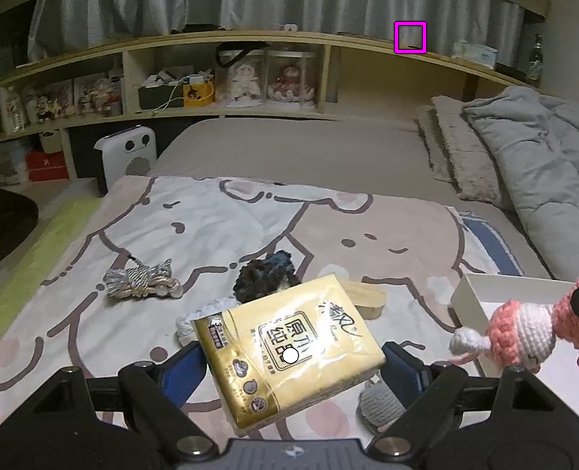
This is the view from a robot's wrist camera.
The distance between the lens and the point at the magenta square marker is 115 centimeters.
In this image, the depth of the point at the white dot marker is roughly 12 centimeters.
